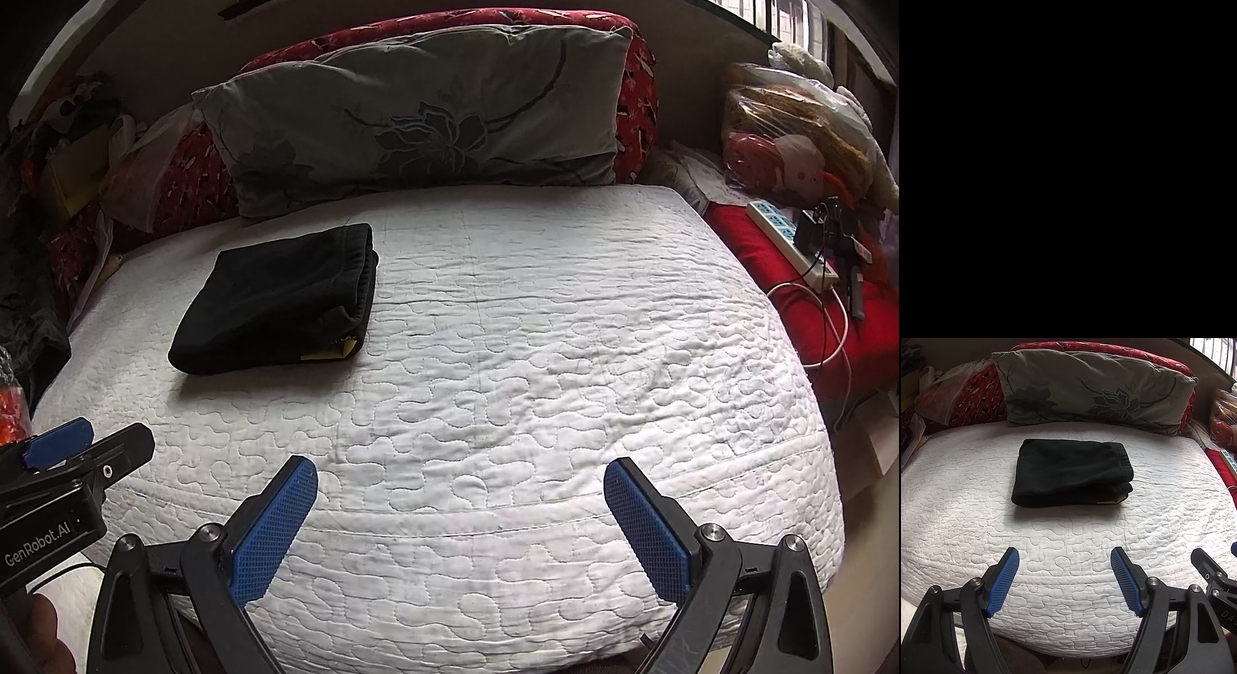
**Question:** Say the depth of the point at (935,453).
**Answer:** 382 millimetres.

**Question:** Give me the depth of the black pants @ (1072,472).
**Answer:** 255 millimetres.

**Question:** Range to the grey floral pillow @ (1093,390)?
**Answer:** 370 millimetres.

